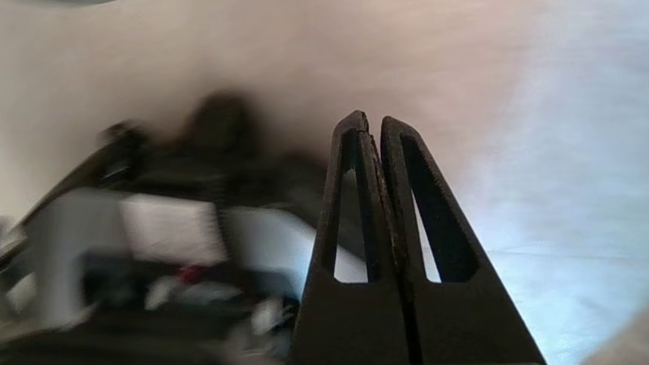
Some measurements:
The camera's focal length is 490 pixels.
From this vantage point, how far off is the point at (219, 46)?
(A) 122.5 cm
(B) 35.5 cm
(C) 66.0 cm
(C)
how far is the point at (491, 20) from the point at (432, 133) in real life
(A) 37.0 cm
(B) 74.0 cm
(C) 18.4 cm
(C)
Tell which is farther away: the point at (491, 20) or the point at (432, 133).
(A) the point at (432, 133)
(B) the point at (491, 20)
(A)
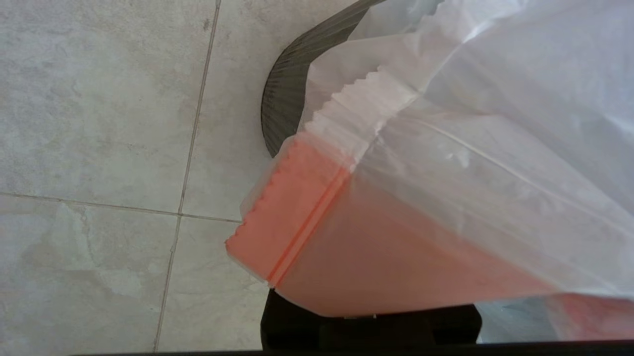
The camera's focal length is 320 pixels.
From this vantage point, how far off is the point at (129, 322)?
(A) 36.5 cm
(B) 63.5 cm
(A)
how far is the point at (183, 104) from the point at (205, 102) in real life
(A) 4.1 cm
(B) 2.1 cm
(B)
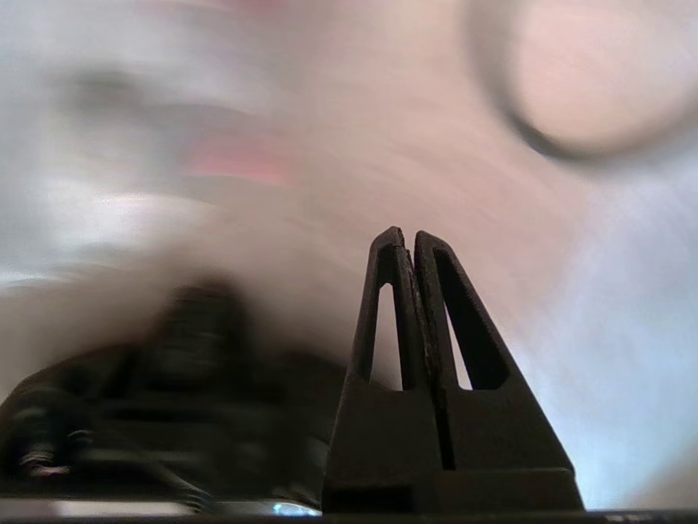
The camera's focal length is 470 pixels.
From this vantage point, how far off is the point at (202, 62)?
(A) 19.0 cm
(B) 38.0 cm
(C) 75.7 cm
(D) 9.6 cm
(B)
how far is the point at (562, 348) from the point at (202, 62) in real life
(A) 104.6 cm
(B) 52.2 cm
(B)
